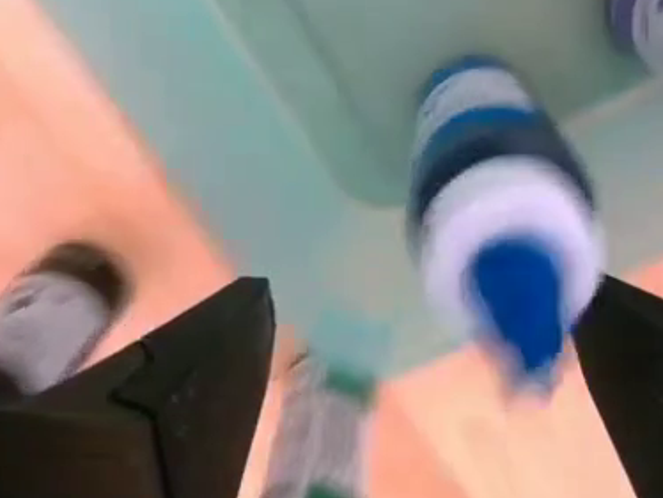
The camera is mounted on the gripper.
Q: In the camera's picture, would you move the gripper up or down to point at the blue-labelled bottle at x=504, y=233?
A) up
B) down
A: A
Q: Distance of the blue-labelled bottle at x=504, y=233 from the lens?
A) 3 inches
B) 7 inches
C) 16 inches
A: A
